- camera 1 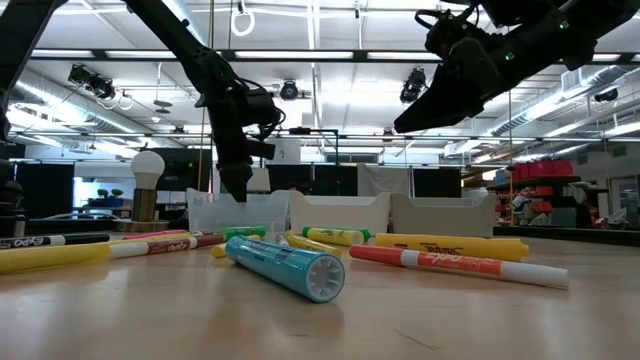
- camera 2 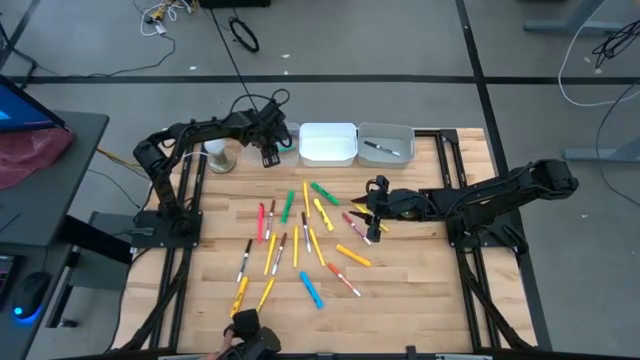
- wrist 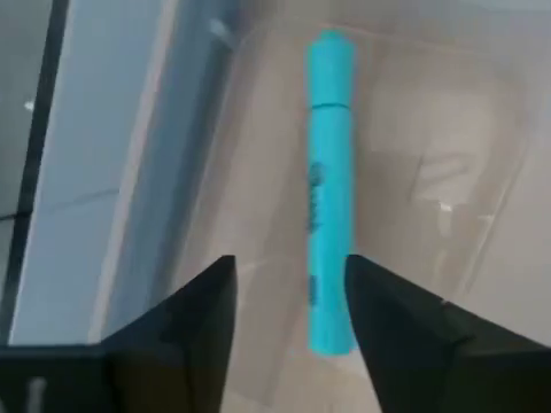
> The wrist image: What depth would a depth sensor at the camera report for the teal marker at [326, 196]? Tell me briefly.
Somewhere near 0.123 metres.
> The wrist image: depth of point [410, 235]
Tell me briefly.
The camera is 0.145 metres from point [410, 235].
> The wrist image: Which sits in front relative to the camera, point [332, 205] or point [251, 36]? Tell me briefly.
Point [332, 205], by the look of it.
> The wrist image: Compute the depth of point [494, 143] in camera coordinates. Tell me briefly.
Somewhere near 0.135 metres.
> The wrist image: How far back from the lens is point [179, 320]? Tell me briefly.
About 0.067 metres.
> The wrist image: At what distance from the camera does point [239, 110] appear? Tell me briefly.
I'd say 0.157 metres.
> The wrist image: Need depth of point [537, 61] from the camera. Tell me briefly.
The depth is 0.130 metres.
